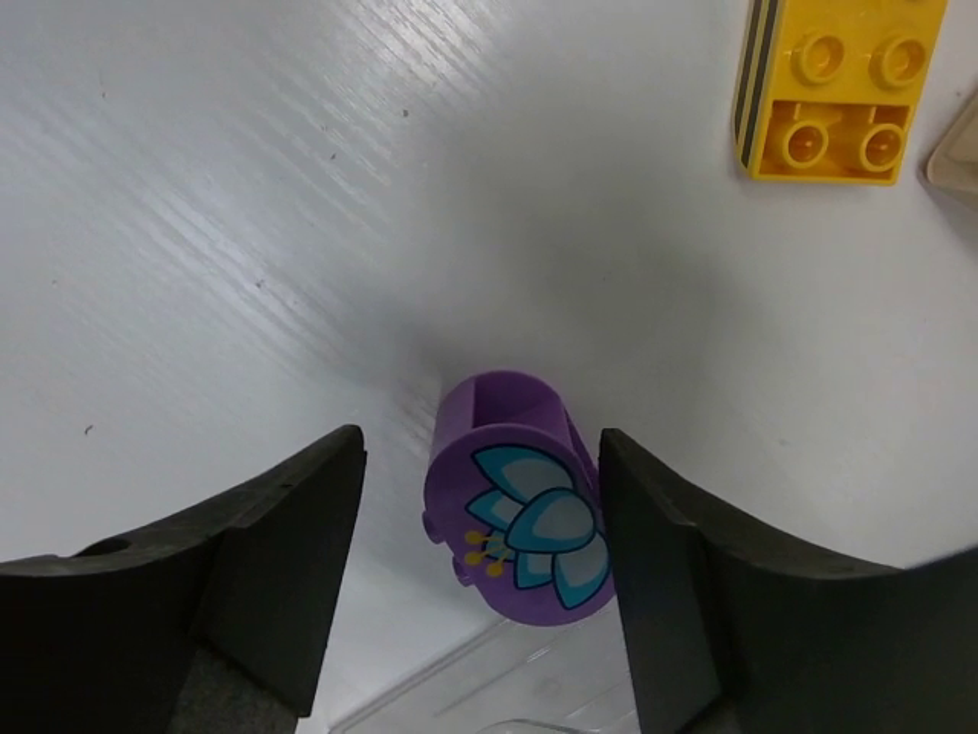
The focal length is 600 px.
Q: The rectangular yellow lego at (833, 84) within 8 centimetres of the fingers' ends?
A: No.
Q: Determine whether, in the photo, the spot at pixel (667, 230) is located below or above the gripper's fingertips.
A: Above.
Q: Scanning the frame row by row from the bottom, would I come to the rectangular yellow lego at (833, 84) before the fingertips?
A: No.
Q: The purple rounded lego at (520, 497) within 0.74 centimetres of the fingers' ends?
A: No.
